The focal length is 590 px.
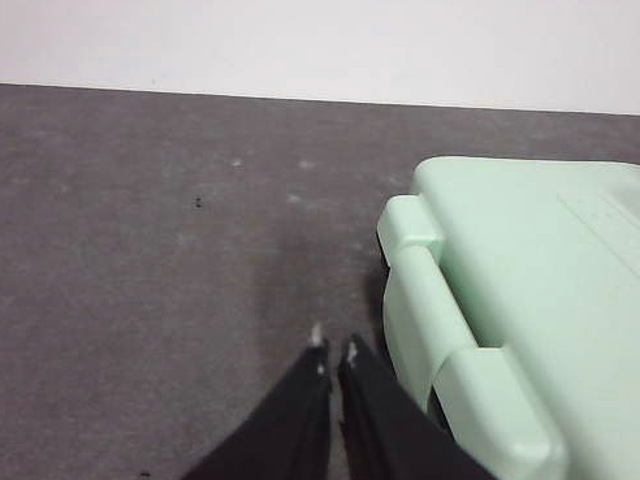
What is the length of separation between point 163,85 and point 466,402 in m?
0.59

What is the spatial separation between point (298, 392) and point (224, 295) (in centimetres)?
27.2

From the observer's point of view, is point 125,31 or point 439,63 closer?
point 125,31

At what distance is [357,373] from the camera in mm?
100

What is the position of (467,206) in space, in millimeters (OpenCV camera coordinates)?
(75, -17, 299)

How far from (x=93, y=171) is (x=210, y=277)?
186mm

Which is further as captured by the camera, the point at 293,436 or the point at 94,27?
the point at 94,27

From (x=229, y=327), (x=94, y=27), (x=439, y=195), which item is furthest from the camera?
(x=94, y=27)

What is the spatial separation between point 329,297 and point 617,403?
0.667 feet

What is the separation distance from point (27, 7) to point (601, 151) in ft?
2.09

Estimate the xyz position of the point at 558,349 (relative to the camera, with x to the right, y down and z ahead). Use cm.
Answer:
(8.4, 3.8, 20.7)

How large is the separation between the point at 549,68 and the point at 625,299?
1.902 ft

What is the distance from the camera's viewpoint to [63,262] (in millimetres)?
379

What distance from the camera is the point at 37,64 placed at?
657mm

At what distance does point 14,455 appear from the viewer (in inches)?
10.14

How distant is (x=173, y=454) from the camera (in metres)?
0.26

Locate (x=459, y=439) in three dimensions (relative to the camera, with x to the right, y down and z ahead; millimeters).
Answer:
(47, 67, 201)

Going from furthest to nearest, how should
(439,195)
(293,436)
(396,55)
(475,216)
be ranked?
(396,55) > (439,195) > (475,216) > (293,436)

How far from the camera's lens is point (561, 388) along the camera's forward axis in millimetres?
192

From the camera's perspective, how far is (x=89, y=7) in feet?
2.08

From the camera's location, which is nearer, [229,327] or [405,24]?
[229,327]

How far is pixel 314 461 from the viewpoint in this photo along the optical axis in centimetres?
9.3

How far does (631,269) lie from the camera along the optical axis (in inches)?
10.07
